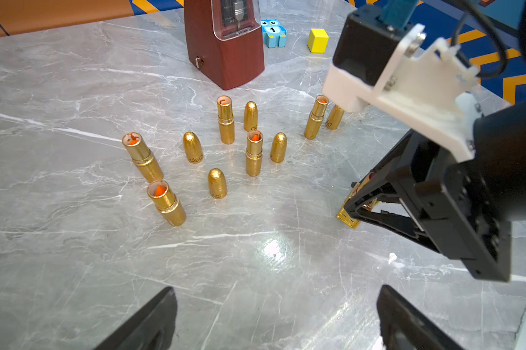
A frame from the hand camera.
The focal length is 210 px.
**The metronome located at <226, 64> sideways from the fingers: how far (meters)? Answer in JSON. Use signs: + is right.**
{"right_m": -0.076}

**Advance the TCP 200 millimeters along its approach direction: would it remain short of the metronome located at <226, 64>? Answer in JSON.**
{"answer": true}

